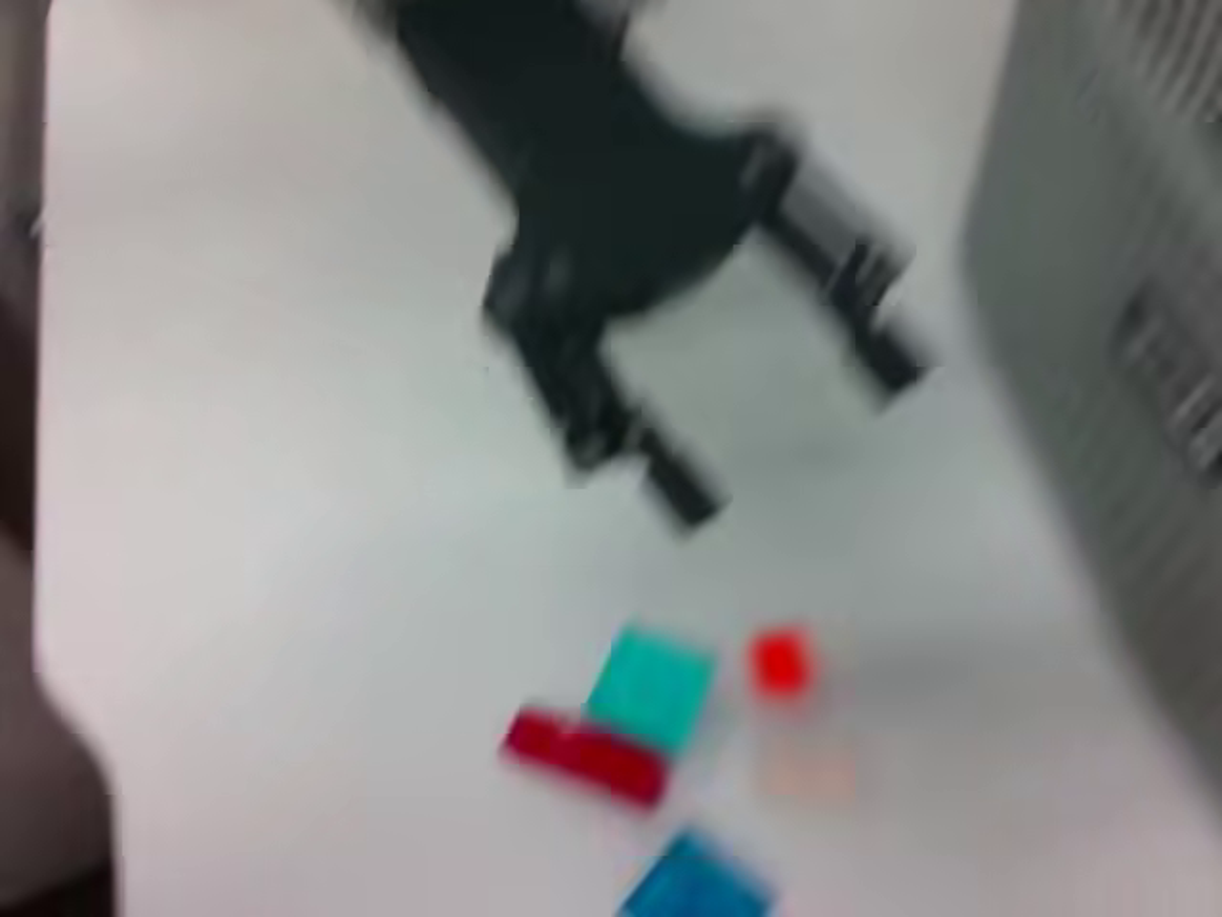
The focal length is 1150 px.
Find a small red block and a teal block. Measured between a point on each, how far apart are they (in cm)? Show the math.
Small red block: at (596, 755), depth: about 34.9 cm
Teal block: at (655, 679), depth: about 36.3 cm
Gap in the image plane: about 2.7 cm
Depth gap = 36.3 - 34.9 = 1.4 cm
Total distance = sqrt(gap in the image plane^2 + depth gap^2) = sqrt(2.7^2 + 1.4^2) = 3.0 cm
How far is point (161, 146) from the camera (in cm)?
52.7
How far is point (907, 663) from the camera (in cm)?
37.2
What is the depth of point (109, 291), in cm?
47.6
